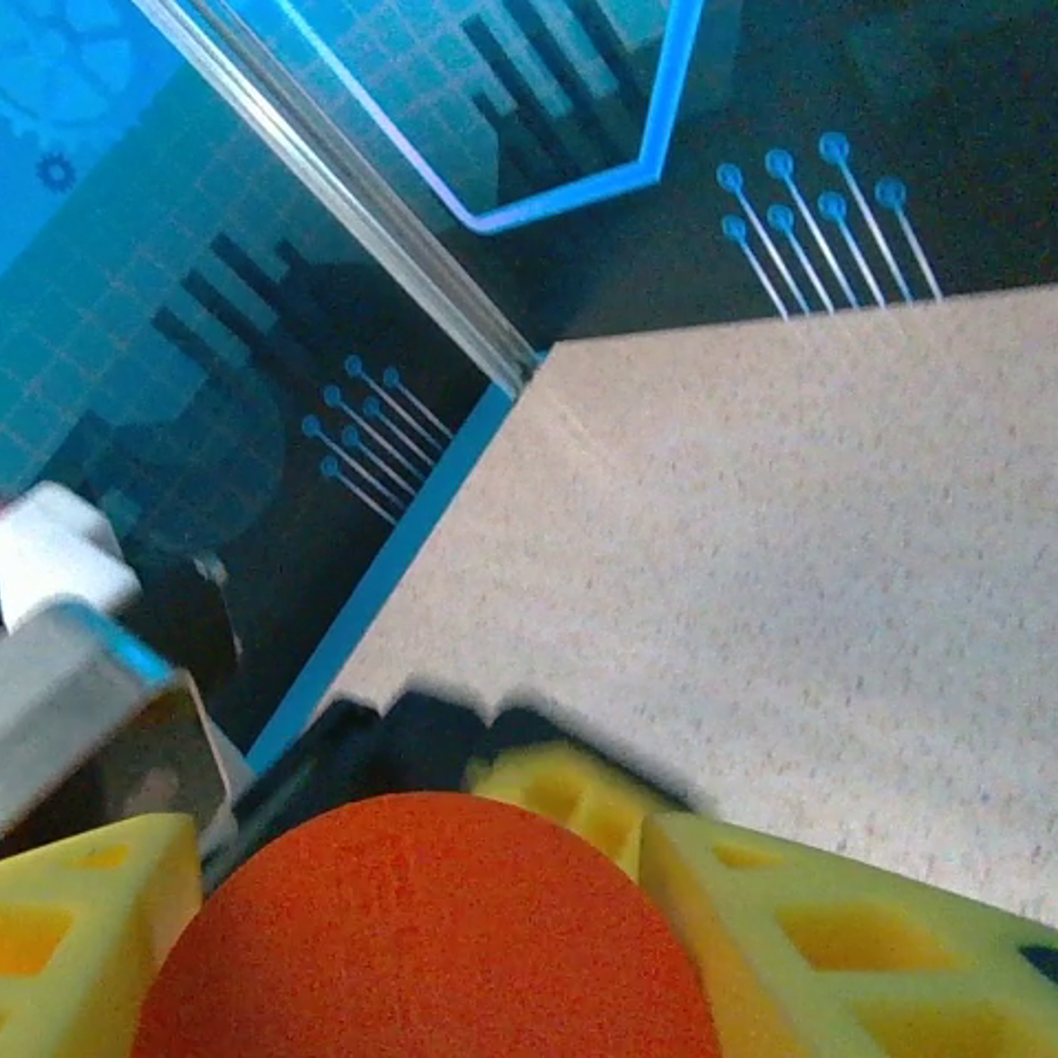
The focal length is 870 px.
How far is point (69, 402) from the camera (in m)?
0.699
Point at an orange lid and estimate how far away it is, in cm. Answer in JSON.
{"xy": [413, 924], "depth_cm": 7.5}
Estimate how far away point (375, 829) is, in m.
0.083
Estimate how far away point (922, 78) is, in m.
0.439
